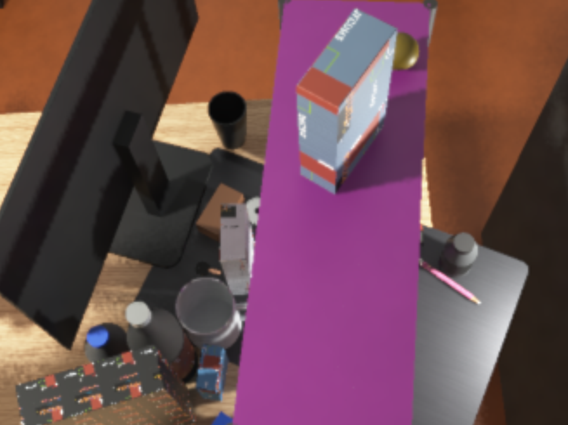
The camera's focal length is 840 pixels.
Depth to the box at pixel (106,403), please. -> Roughly 1.01m from the viewpoint.
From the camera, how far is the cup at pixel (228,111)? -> I'd estimate 1.43m.
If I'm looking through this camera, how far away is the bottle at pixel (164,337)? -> Around 1.12m.
